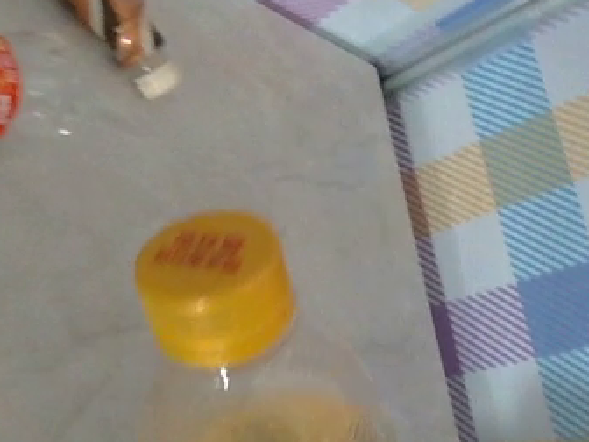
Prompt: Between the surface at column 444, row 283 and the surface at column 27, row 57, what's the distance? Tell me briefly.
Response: 59.4 cm

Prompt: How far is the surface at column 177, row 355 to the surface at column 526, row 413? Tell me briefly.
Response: Straight line: 70.0 cm.

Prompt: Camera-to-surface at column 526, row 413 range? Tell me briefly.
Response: Maybe 75.9 cm.

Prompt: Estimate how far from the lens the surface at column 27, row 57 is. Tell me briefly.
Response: Roughly 37.8 cm.

